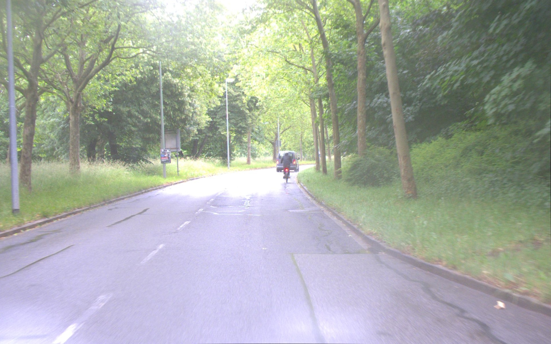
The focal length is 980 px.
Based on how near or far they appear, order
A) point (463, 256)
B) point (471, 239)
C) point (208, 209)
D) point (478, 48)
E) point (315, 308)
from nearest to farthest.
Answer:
1. point (315, 308)
2. point (463, 256)
3. point (471, 239)
4. point (478, 48)
5. point (208, 209)

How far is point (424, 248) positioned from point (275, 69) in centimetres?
4489

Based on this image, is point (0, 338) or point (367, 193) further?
point (367, 193)

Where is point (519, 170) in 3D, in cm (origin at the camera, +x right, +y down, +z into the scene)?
(539, 5, 2156)

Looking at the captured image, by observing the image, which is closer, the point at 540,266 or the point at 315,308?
the point at 315,308

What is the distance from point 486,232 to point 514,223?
72.0 inches

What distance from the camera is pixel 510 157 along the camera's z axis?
905 inches

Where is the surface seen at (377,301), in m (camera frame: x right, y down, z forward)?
(1.12, 1.41, 10.54)

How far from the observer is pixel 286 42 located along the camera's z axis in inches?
2215

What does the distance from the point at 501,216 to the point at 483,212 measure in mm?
2349

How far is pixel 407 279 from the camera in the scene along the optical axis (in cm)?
1244

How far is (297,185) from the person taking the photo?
53.1 metres

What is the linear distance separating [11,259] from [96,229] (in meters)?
5.81

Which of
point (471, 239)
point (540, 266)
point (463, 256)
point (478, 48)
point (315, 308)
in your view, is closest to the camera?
point (315, 308)

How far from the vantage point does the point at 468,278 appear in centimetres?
1144

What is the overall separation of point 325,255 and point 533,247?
4.16 m

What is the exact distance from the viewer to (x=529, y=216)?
50.9 feet

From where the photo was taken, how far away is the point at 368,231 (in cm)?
1899

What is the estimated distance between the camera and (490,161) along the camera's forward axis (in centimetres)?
2358

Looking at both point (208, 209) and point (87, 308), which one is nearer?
point (87, 308)

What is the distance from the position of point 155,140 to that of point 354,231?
44.9 m

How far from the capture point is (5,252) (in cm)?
1695

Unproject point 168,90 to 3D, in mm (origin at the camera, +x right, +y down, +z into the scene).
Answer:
(-7027, -5191, 65530)
